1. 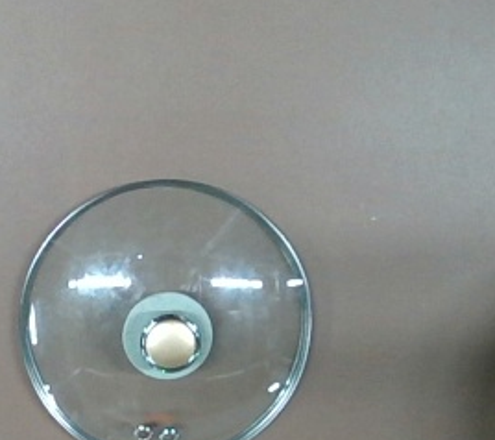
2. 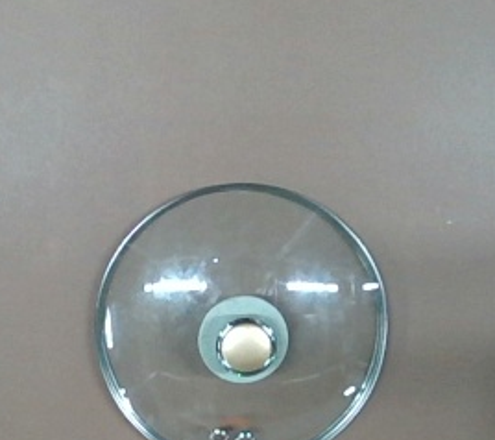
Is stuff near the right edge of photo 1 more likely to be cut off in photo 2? yes
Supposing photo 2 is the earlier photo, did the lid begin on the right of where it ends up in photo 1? yes
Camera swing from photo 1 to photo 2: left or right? left
